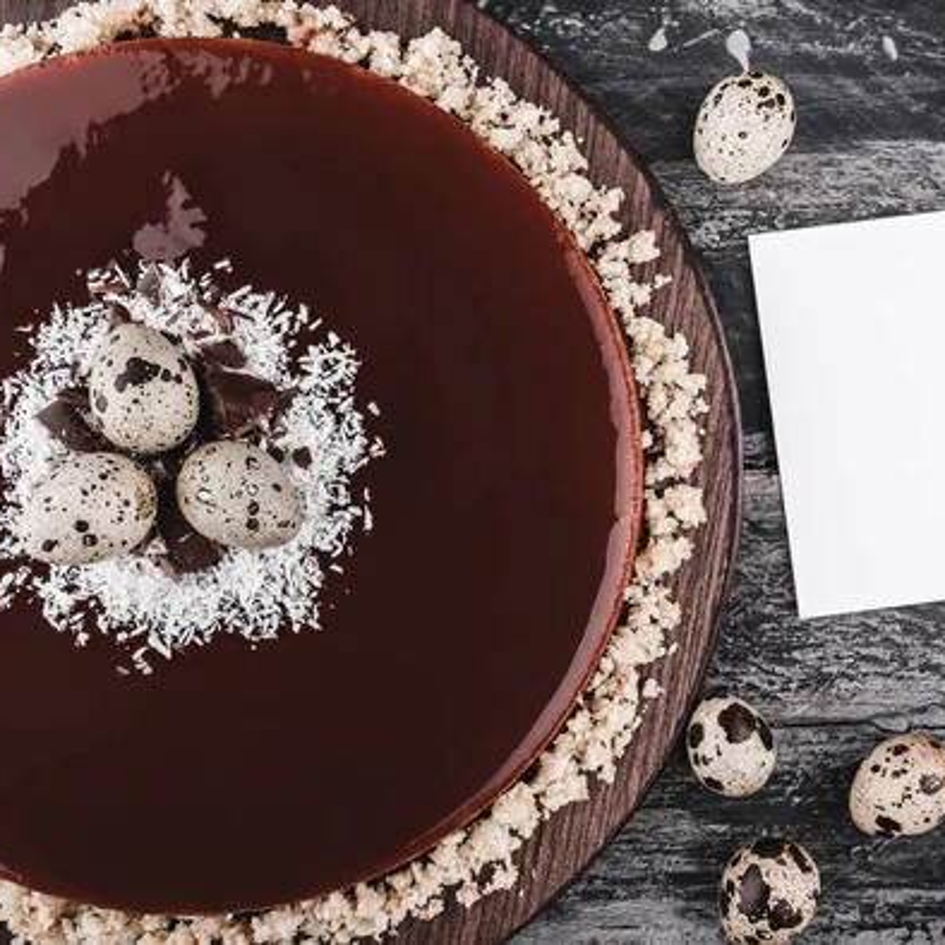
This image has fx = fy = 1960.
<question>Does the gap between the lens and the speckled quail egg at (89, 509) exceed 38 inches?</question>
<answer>No.</answer>
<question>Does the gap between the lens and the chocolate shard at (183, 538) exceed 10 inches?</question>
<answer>Yes.</answer>
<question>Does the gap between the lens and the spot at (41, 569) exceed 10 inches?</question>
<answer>Yes.</answer>
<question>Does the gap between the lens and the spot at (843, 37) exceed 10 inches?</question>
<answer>Yes.</answer>
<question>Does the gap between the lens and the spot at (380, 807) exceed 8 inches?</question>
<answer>Yes.</answer>
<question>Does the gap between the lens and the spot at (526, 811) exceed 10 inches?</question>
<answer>Yes.</answer>
